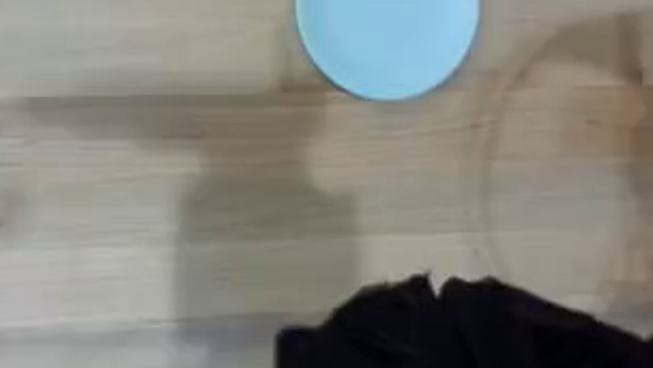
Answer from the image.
Quick one: depth of the point at x=22, y=173? Tell me briefly. It's roughly 0.457 m from the lens.
Estimate the distance from the camera to the blue plate located at x=387, y=3. Tell me briefly. Somewhere near 0.494 m.
How far is the point at x=248, y=326 from where the picture was taken? Tell me briefly. Looks like 0.488 m.
Say the depth of the point at x=441, y=265. Tell me briefly. Close to 0.512 m.
More than 0.3 m between the camera and the point at x=196, y=216? Return a boolean. True
